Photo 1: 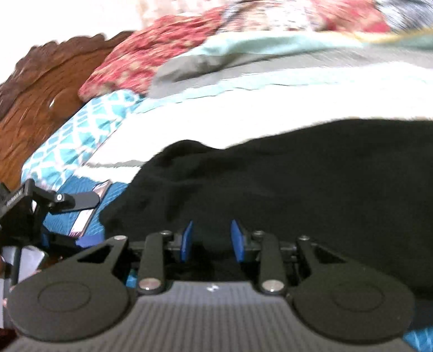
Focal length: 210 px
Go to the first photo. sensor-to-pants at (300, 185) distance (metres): 0.183
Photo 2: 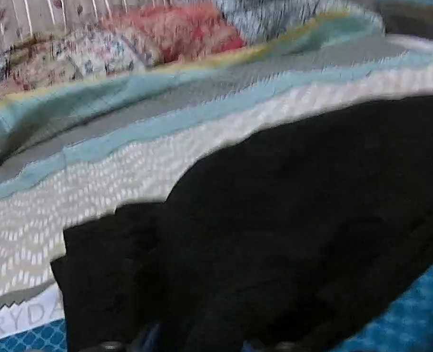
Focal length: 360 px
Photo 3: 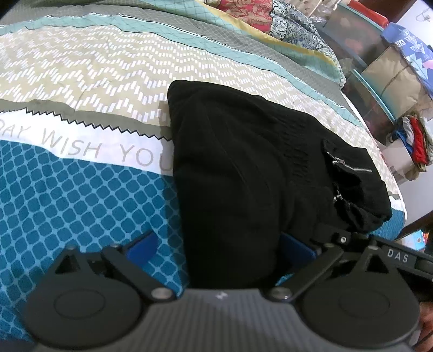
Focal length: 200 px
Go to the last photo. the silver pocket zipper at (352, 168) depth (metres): 0.287
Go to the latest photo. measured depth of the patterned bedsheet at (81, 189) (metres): 0.128
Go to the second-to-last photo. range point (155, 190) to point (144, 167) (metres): 0.073
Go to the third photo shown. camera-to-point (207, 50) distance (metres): 0.356
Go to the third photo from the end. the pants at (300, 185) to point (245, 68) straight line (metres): 0.515
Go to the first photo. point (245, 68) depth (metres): 0.574
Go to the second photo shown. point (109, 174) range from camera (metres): 0.448
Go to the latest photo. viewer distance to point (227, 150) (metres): 0.151
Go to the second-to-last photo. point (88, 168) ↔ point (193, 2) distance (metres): 0.630
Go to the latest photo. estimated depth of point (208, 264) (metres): 0.125
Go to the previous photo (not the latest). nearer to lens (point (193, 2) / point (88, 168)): point (88, 168)
